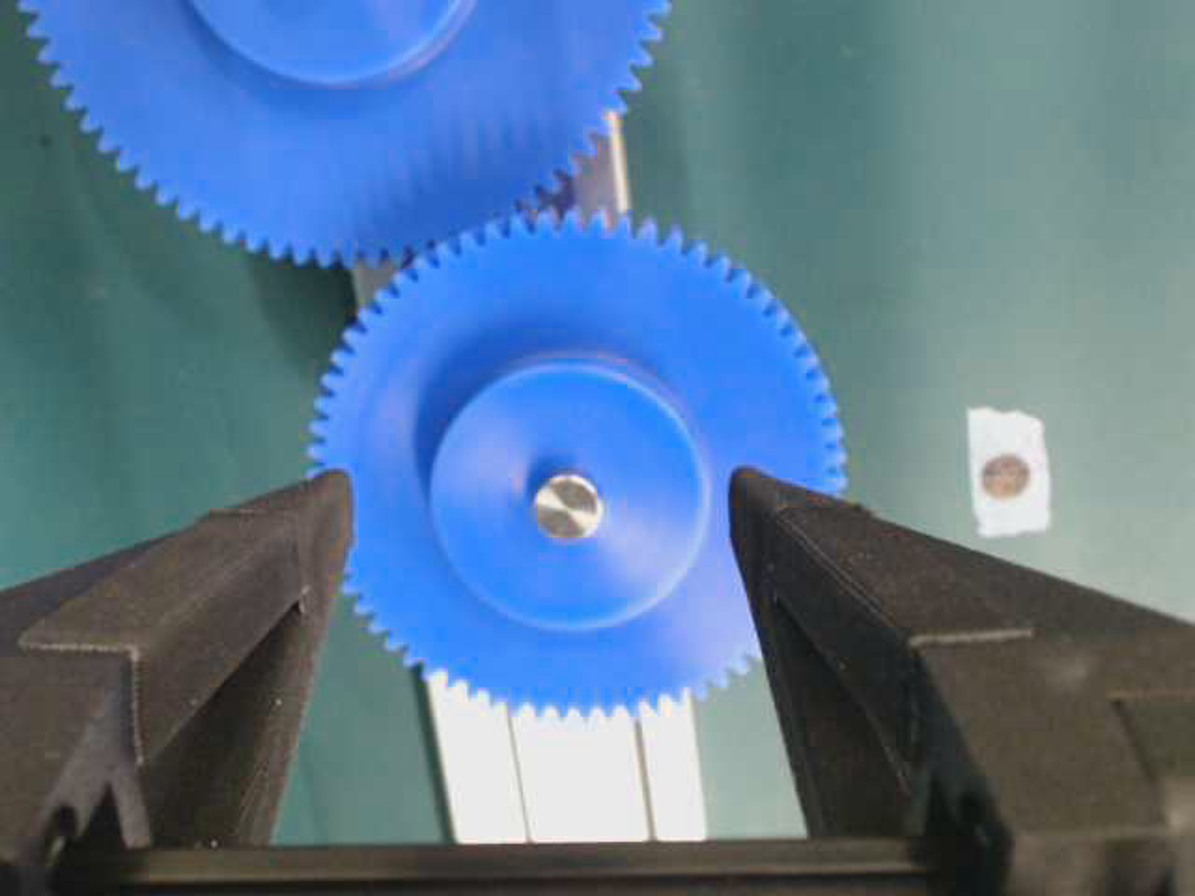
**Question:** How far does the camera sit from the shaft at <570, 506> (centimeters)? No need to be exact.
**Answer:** 22 cm

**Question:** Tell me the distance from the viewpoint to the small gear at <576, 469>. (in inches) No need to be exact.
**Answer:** 9 in

